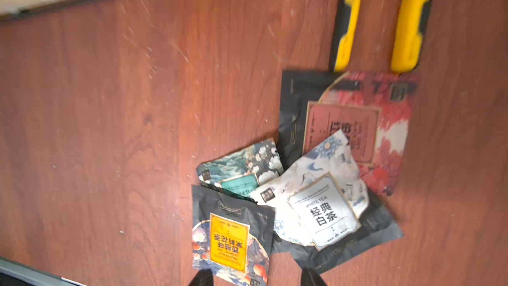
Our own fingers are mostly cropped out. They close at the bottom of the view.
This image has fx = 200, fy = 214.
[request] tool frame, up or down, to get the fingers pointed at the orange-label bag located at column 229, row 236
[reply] down
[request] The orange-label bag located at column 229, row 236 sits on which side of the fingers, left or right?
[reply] left
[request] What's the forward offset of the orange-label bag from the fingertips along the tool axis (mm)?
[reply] 65 mm
